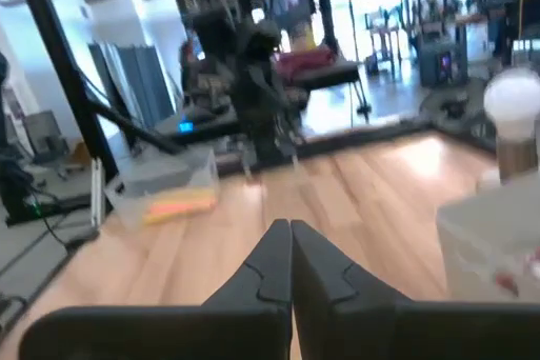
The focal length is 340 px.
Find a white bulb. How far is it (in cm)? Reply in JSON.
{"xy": [516, 94], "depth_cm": 37.9}
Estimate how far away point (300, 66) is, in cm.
108.8
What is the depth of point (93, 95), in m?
0.720
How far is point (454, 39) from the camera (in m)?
4.065
